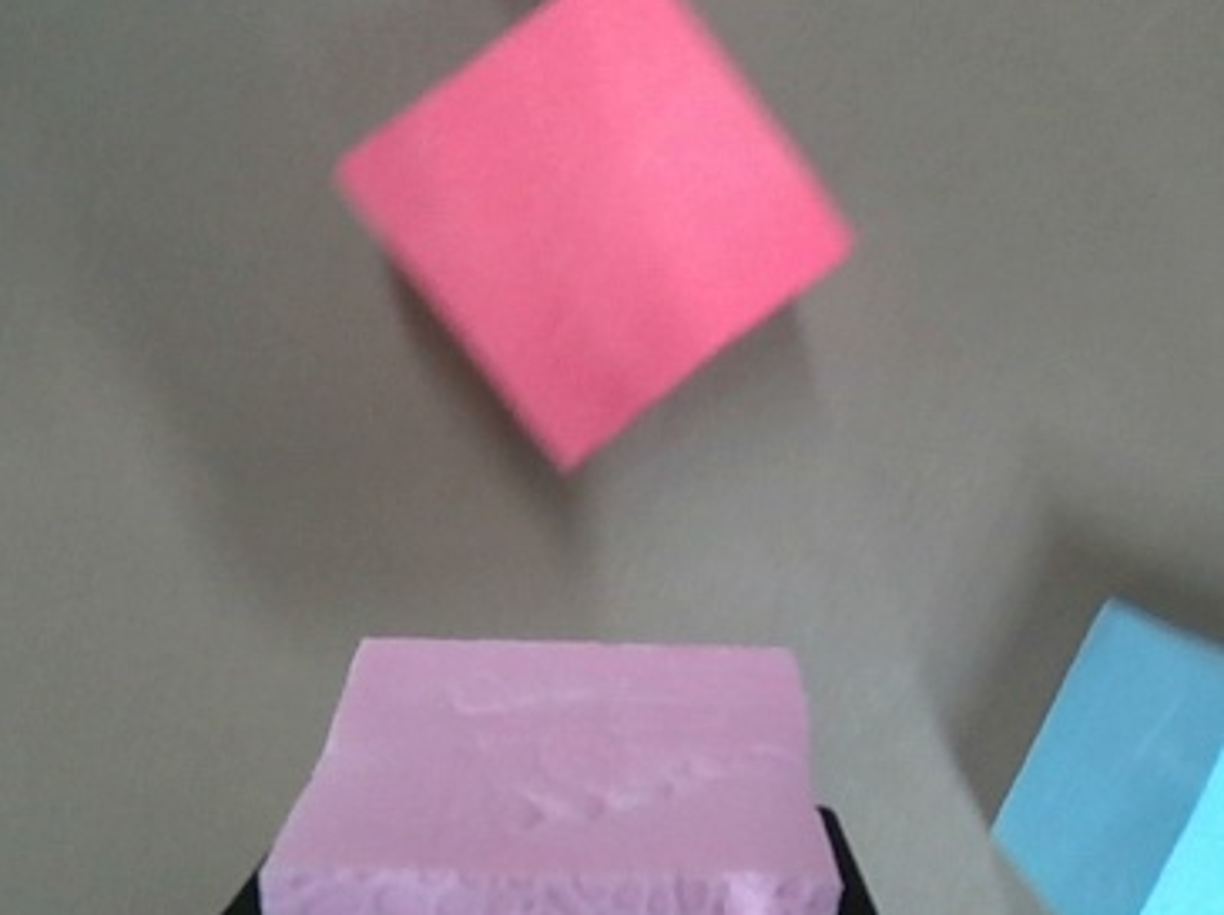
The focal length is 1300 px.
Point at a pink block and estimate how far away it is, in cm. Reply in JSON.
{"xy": [595, 202], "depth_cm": 20.7}
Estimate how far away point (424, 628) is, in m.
0.275
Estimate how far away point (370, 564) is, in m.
0.272
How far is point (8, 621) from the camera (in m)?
0.267
